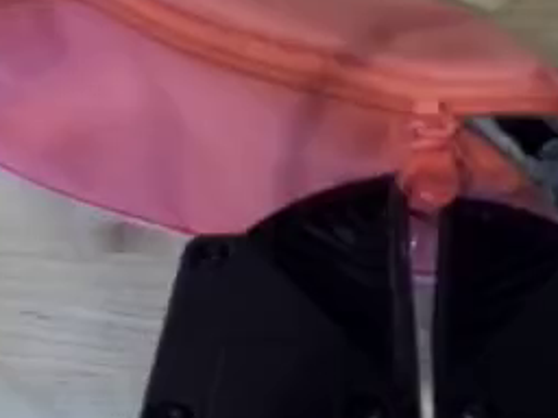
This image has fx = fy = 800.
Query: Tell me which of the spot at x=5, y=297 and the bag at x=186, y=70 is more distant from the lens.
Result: spot at x=5, y=297
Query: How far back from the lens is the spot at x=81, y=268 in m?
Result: 0.314
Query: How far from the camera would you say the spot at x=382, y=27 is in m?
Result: 0.202
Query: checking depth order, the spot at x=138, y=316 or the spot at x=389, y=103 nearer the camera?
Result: spot at x=389, y=103
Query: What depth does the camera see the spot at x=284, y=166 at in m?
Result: 0.220
